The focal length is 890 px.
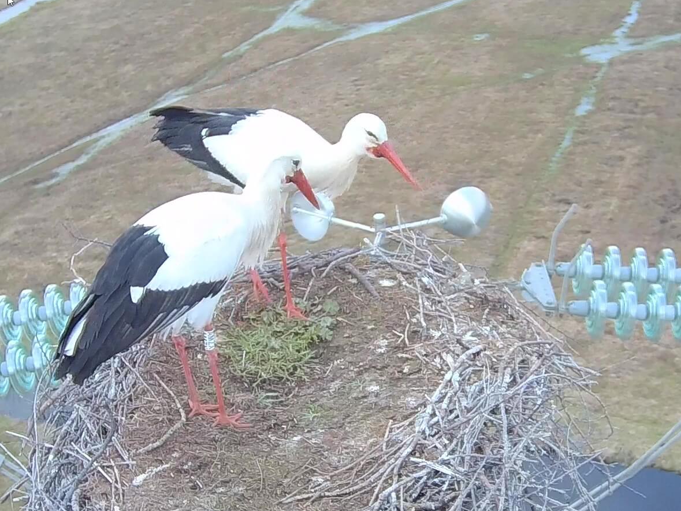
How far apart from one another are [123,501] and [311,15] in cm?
1265

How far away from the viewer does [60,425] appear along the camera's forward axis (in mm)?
3622

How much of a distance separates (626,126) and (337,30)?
5520 millimetres

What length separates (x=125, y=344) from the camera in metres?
3.15

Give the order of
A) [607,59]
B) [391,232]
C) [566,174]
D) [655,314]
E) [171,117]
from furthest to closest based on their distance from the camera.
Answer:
[607,59]
[566,174]
[171,117]
[391,232]
[655,314]

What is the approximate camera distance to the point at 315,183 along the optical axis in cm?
444

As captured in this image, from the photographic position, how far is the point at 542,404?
323 cm

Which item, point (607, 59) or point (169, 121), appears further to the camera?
point (607, 59)

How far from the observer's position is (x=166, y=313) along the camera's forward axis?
3272mm

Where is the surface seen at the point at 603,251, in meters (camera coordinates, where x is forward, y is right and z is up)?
(8.00, 2.40, 0.04)

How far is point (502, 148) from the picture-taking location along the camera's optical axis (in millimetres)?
10153

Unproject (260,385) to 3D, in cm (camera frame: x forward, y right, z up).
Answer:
(374, -33, -54)

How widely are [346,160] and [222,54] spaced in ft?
31.8

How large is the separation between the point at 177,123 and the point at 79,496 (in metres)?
2.40

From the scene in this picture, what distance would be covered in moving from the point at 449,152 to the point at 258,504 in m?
7.48

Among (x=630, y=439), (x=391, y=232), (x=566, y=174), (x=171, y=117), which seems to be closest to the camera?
(x=391, y=232)

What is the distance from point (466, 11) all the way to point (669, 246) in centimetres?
721

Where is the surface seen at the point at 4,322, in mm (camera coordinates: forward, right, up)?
(3510, -1289, -258)

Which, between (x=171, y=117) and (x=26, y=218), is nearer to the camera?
(x=171, y=117)

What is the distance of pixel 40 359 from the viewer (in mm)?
3598

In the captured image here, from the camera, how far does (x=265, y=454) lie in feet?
11.1

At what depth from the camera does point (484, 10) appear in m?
14.0

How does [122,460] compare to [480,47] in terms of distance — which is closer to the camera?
[122,460]
